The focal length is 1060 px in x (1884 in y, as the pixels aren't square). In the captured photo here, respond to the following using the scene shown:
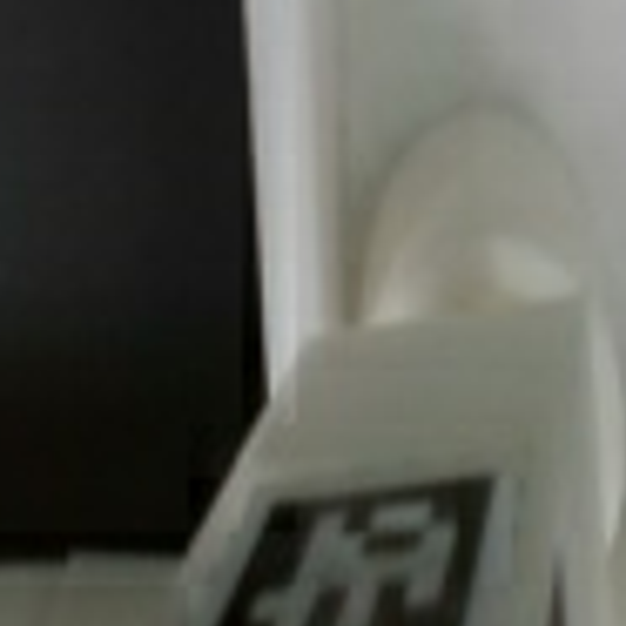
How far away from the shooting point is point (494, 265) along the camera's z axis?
12.3 cm

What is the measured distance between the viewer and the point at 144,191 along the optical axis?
0.150m

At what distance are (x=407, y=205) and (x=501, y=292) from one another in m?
0.017

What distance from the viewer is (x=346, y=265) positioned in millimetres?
146

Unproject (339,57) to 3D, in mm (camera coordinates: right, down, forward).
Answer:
(4, -19, 141)

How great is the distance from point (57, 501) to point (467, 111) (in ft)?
0.228

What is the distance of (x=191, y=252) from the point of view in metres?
0.152

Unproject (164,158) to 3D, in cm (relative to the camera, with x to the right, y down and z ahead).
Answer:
(-2.0, -1.2, 14.9)

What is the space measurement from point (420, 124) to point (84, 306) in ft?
0.164

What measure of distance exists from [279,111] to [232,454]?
0.049m

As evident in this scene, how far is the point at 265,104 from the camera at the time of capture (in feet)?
0.382

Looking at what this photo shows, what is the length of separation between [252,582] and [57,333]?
0.262 feet

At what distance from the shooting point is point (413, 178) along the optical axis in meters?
0.138

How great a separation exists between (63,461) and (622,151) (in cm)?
8.4

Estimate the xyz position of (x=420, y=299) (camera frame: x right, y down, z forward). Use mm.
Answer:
(13, -1, 127)

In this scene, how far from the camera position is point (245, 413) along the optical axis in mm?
157

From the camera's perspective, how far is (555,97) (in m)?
0.139

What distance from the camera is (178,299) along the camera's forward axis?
6.05 inches
